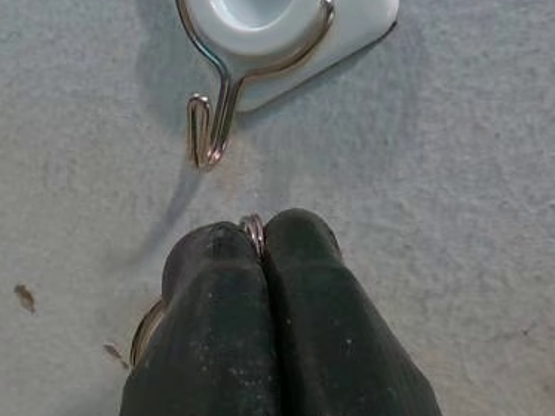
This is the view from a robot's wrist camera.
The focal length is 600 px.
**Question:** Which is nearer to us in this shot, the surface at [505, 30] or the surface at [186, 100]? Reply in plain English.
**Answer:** the surface at [505, 30]

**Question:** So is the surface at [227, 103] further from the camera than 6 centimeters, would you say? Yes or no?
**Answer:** yes

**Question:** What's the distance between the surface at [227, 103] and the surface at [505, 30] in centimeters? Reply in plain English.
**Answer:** The distance is about 5.5 centimeters.

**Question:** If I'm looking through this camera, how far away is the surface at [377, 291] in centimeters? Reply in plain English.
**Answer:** The surface at [377, 291] sits about 13.0 centimeters away.

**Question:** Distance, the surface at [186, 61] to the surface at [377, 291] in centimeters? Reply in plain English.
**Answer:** Somewhere around 6.5 centimeters.

